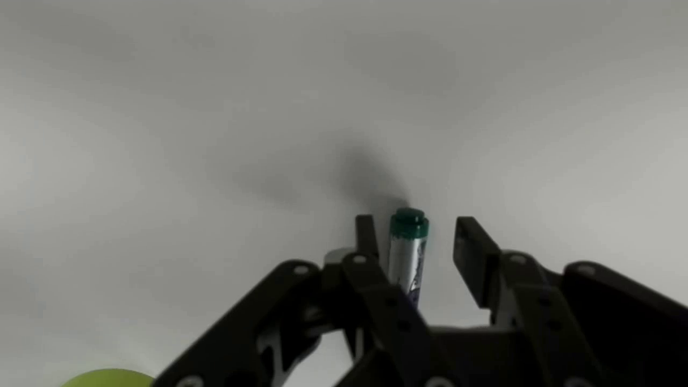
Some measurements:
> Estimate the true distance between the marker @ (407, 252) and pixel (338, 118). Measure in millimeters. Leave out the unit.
74
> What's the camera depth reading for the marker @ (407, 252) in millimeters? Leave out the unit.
193
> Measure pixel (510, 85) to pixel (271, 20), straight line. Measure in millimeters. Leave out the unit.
119
